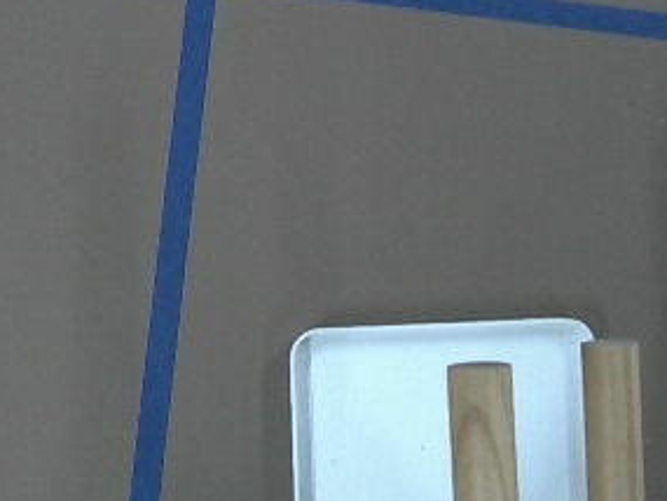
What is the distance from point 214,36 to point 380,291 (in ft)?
0.344

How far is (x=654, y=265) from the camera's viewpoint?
386mm

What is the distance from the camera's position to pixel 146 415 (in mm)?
368

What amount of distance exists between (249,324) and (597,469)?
5.28 inches

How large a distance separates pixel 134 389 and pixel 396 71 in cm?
14.1

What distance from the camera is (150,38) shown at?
0.369 m

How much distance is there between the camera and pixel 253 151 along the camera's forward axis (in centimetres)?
37.2

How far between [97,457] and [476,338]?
0.441 feet

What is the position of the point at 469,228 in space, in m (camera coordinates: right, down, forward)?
(0.047, -0.008, 0.380)

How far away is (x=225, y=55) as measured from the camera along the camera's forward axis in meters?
0.371

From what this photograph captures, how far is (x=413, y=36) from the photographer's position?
0.378 m

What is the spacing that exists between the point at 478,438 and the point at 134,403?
0.509ft

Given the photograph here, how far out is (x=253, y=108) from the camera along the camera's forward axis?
37.2 cm

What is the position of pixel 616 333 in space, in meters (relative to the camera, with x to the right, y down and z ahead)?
(0.100, 0.029, 0.385)

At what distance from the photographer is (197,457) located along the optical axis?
370mm

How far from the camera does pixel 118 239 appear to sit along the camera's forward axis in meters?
0.367

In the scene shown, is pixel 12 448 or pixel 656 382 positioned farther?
pixel 656 382

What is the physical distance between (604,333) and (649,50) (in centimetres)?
10.2

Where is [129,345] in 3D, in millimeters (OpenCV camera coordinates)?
(-68, 32, 367)
